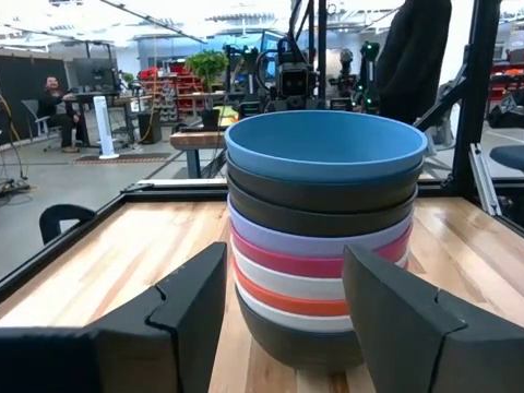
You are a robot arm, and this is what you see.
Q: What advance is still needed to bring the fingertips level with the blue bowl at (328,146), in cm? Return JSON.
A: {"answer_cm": 23.6}
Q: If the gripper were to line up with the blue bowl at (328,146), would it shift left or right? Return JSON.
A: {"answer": "right"}
